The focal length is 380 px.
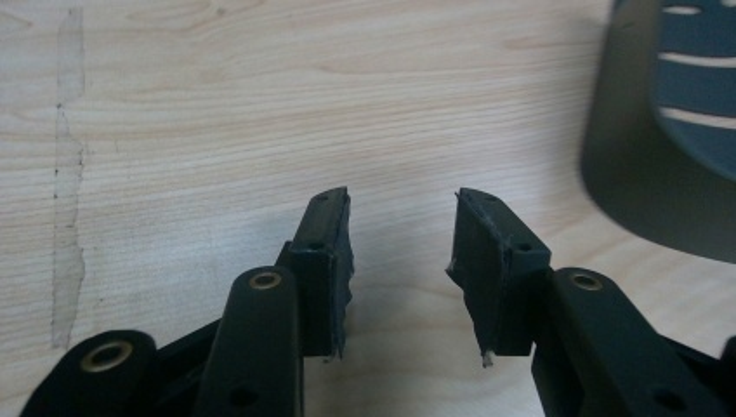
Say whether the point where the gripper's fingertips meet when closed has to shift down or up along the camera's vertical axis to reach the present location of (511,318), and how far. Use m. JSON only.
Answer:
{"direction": "down", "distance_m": 0.019}

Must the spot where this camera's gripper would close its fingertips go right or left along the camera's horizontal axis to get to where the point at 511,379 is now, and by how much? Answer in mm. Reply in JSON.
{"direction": "right", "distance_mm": 32}

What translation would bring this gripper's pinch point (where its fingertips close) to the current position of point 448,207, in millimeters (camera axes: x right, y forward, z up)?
(19, 22, 2)

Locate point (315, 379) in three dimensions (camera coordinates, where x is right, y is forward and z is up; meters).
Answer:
(-0.015, 0.105, -0.048)

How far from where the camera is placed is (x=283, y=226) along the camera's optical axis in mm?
124

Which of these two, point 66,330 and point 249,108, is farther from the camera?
point 249,108

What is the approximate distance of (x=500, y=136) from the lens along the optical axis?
5.89 inches

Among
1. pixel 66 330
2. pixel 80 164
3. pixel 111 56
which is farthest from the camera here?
pixel 111 56

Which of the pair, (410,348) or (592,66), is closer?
(410,348)

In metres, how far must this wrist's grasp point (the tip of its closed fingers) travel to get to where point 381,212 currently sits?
0.019

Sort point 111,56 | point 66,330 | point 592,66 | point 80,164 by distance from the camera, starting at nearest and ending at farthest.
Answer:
1. point 66,330
2. point 80,164
3. point 111,56
4. point 592,66

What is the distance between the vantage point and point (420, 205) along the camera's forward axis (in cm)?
13.3

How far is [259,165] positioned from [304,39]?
0.067 metres

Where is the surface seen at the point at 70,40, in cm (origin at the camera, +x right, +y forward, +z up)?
(-12.2, 15.2, 6.8)

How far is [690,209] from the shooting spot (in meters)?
0.117

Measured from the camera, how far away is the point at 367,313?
0.114 m

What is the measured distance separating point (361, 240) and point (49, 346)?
0.092 meters

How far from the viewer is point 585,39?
0.596ft

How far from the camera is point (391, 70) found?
160 millimetres

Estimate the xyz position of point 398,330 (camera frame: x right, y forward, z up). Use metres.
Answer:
(0.009, 0.113, -0.037)

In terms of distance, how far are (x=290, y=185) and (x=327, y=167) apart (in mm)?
15

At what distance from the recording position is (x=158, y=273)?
11.4 centimetres

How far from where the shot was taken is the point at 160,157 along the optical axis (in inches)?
5.19

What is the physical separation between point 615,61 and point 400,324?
14.7 centimetres

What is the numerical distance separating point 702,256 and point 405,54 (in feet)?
0.449

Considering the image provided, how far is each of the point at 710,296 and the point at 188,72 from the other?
20.8cm

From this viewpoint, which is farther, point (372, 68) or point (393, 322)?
point (372, 68)
